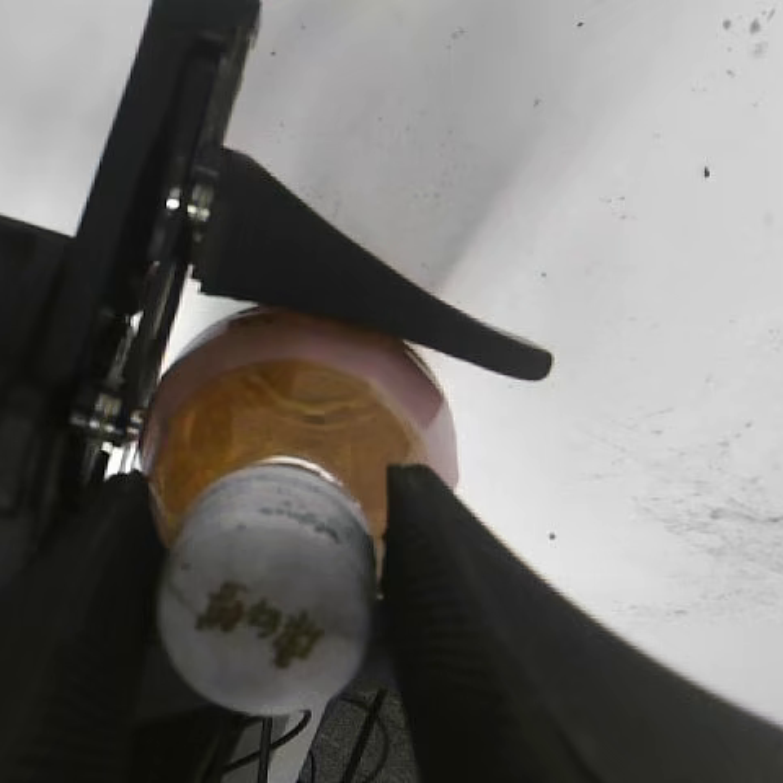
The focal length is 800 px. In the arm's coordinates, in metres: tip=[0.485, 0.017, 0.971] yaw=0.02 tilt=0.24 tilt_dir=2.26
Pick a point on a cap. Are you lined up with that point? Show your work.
Cap: at (268, 609)
Going straight down, the gripper lands at: (268, 530)
Error right in the image ≈ 0.002 m
Error up in the image ≈ -0.002 m
Image right, in the arm's axes = (cos(yaw), sin(yaw)) = (cos(0.02), sin(0.02)) = (1.000, 0.020)
Image up, in the arm's axes = (-sin(yaw), cos(yaw)) = (-0.020, 1.000)
Move = error right * image right + error up * image up = 0.002 * (1.000, 0.020) + (-0.002) * (-0.020, 1.000) = (0.002, -0.002) m
Target = tip + move = (0.485, 0.017) + (0.002, -0.002) = (0.487, 0.015) m
Length of the move = sqrt(0.002^2 + (-0.002)^2) = 0.003 m
Lined up (within 0.02 m)? 0.003 < 0.02, so yes
